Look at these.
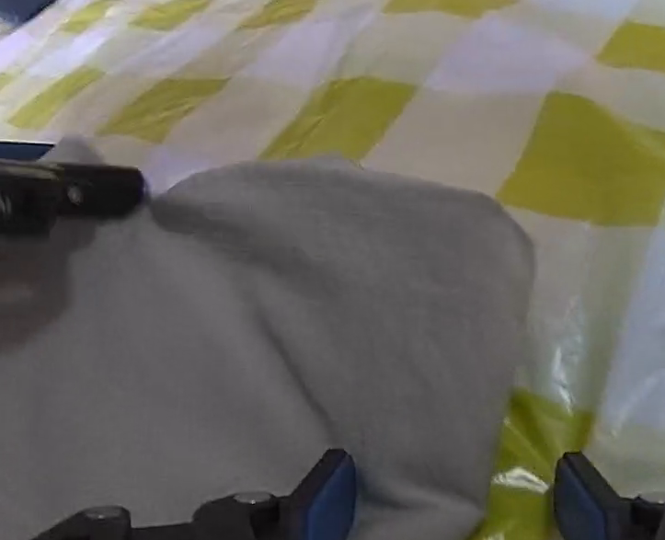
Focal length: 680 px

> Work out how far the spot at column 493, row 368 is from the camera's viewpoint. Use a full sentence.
The depth at the spot at column 493, row 368 is 14.9 cm.
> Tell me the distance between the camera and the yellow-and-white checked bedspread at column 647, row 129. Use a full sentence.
The yellow-and-white checked bedspread at column 647, row 129 sits 22.0 cm from the camera.
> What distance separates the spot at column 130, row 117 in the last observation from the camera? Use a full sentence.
Relative to the camera, the spot at column 130, row 117 in the last observation sits at a depth of 34.1 cm.
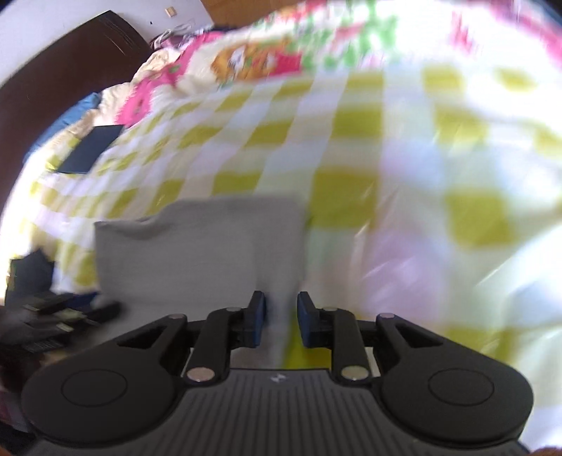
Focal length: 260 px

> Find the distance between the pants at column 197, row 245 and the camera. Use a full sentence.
The camera sees the pants at column 197, row 245 at a depth of 18.6 cm.
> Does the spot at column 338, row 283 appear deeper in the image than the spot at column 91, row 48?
no
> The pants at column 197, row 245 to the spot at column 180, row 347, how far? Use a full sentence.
Between the pants at column 197, row 245 and the spot at column 180, row 347, the distance is 11.8 cm.
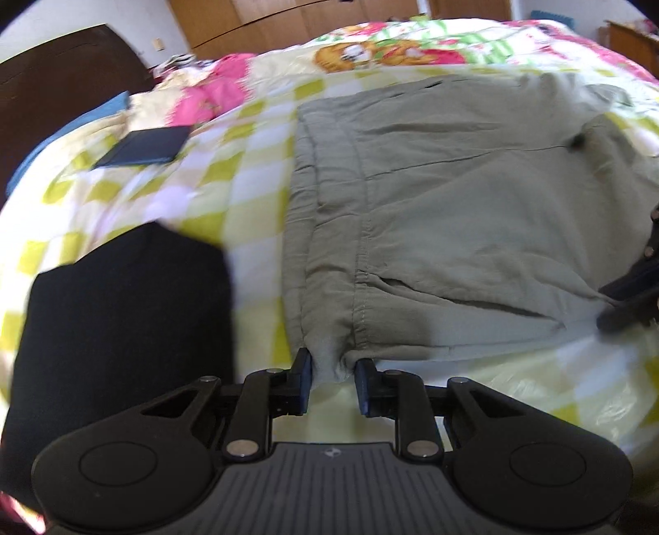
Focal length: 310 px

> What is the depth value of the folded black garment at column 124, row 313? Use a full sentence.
The camera sees the folded black garment at column 124, row 313 at a depth of 17.7 cm.
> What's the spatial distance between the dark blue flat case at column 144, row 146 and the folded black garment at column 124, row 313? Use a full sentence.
The dark blue flat case at column 144, row 146 and the folded black garment at column 124, row 313 sit about 46.1 cm from each other.
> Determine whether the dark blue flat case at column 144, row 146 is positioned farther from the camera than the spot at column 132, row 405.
yes
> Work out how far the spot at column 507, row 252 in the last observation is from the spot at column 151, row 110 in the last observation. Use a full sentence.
The vector from the spot at column 507, row 252 in the last observation to the spot at column 151, row 110 in the last observation has a length of 83.4 cm.
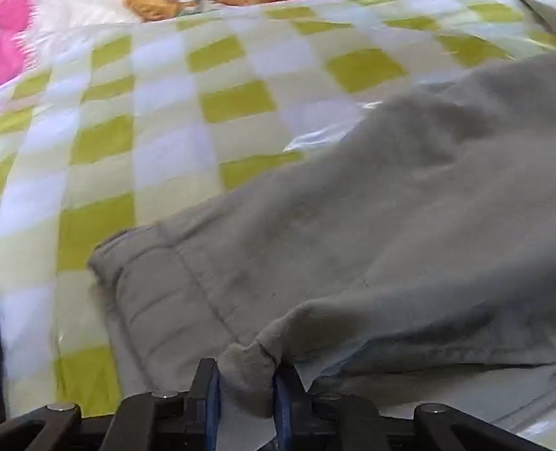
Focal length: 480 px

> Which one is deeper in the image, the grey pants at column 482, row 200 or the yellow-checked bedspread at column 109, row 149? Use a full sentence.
For the yellow-checked bedspread at column 109, row 149 versus the grey pants at column 482, row 200, the deeper object is the yellow-checked bedspread.
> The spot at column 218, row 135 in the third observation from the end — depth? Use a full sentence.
The camera is separated from the spot at column 218, row 135 in the third observation from the end by 34.2 cm.
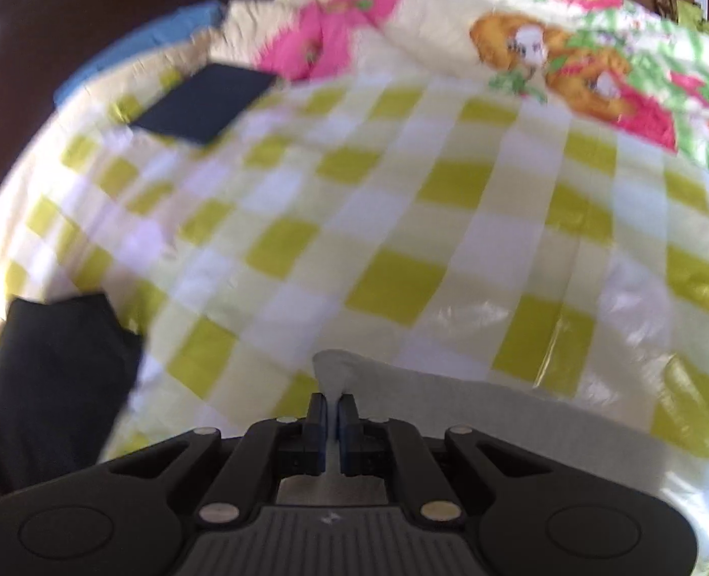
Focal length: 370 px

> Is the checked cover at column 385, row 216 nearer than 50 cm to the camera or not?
yes
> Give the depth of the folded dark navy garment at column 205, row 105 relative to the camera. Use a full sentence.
The photo places the folded dark navy garment at column 205, row 105 at a depth of 51.6 cm.
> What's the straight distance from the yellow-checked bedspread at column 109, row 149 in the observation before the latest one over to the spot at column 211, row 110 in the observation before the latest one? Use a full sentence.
The yellow-checked bedspread at column 109, row 149 in the observation before the latest one and the spot at column 211, row 110 in the observation before the latest one sit about 8.4 cm from each other.
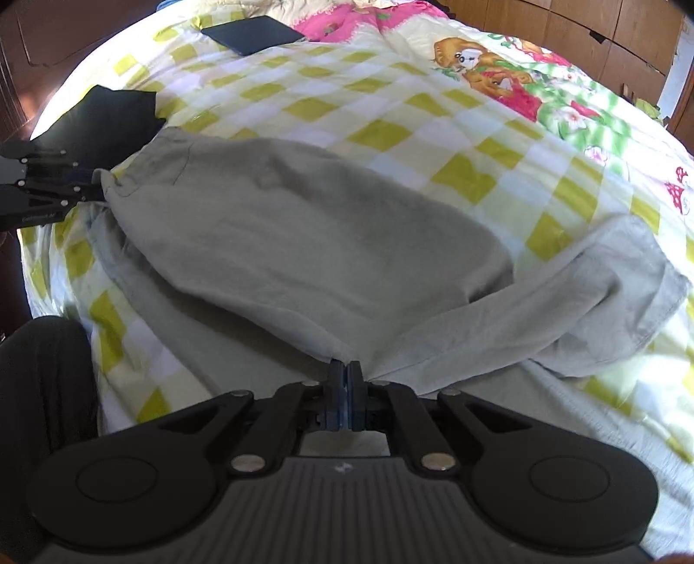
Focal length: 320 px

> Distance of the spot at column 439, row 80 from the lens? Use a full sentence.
The spot at column 439, row 80 sits 45.1 cm from the camera.
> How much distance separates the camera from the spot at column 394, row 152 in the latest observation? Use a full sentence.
In camera coordinates, the spot at column 394, row 152 in the latest observation has a depth of 30.8 cm.
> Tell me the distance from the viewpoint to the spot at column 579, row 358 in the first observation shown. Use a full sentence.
The z-distance from the camera to the spot at column 579, row 358 in the first observation shown is 16.6 cm.
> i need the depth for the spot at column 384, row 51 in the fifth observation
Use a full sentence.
The distance from the camera to the spot at column 384, row 51 in the fifth observation is 47.9 cm.
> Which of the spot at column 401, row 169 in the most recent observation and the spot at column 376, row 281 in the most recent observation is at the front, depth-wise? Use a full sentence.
Between the spot at column 401, row 169 in the most recent observation and the spot at column 376, row 281 in the most recent observation, the one that comes first in depth is the spot at column 376, row 281 in the most recent observation.
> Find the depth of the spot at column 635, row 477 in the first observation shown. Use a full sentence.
The depth at the spot at column 635, row 477 in the first observation shown is 14.1 cm.
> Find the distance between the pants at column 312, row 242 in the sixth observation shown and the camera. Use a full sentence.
The depth of the pants at column 312, row 242 in the sixth observation shown is 23.0 cm.
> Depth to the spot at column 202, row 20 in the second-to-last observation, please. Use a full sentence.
The depth at the spot at column 202, row 20 in the second-to-last observation is 57.5 cm.
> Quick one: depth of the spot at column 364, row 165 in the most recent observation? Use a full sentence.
The z-distance from the camera to the spot at column 364, row 165 in the most recent observation is 29.6 cm.
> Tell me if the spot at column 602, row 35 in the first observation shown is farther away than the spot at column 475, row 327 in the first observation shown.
yes
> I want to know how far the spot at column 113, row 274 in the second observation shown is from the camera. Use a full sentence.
From where the picture was taken, the spot at column 113, row 274 in the second observation shown is about 21.6 cm away.
